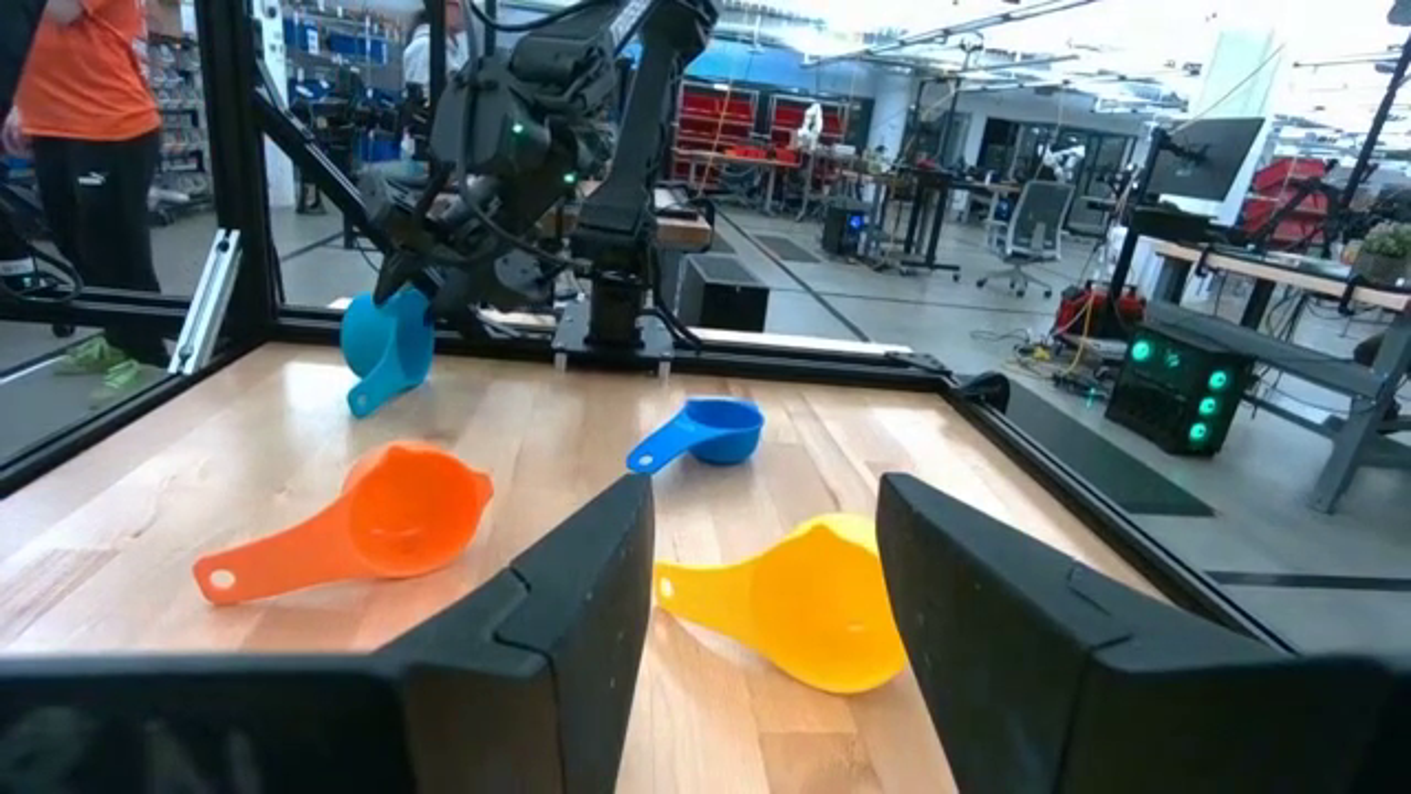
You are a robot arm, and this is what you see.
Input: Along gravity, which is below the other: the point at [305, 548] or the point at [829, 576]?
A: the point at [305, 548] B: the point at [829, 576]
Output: A
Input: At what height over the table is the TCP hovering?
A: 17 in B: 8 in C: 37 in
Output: B
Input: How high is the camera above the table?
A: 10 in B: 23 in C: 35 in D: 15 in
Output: A
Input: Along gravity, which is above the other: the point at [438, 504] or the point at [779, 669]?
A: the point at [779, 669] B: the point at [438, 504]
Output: B
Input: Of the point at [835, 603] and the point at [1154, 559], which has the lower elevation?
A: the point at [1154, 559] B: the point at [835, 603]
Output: A
